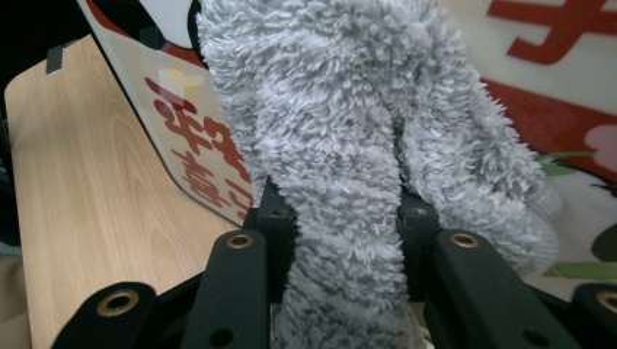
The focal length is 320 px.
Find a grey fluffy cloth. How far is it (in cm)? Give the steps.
Position in the image: (363, 112)
Edges: (255, 187), (510, 126)
Size in the image = √((510 - 255)² + (187 - 126)²) = 262 px
True size ≈ 6.9 cm
Distance = focal length × true size / size in the image = 320 × 6.9 / 262 = 8.4 cm
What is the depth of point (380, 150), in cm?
7.8
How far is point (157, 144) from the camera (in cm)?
23.7
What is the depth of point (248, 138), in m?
0.09
